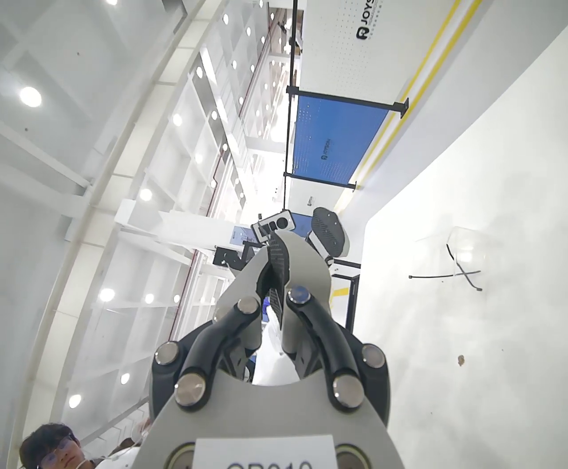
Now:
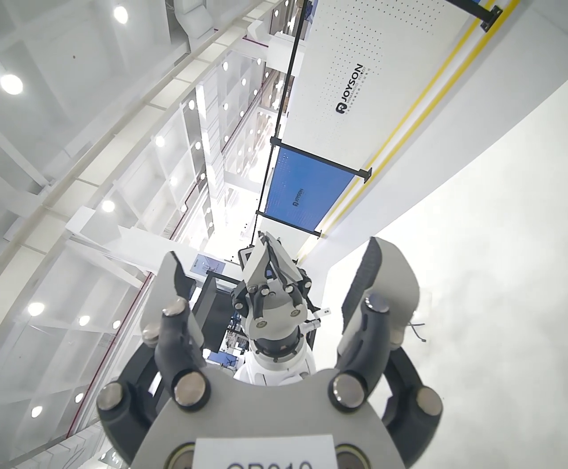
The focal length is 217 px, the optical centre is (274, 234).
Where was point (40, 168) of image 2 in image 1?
[78, 171]
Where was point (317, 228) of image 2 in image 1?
[351, 180]
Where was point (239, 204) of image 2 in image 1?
[266, 169]
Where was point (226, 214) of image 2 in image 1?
[255, 181]
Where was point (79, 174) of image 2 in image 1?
[113, 169]
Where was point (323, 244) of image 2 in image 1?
[359, 196]
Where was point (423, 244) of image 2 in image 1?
[475, 180]
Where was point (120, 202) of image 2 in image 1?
[156, 189]
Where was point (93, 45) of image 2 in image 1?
[90, 35]
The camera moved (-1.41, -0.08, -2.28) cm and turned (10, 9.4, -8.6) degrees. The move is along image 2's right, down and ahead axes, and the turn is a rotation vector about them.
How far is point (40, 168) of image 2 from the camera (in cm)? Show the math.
Match in image 1: (78, 171)
Lens distortion: too large to triangulate
Depth ~ 226.0 cm
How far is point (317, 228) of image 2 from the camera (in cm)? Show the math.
Match in image 1: (351, 180)
Lens distortion: small
Without the rotation = (351, 180) rotated by (-10, -9.4, 8.6) degrees = (315, 229)
Parallax in x = 315 - 317 = -2 px, too small to triangulate
Depth ~ 332.0 cm
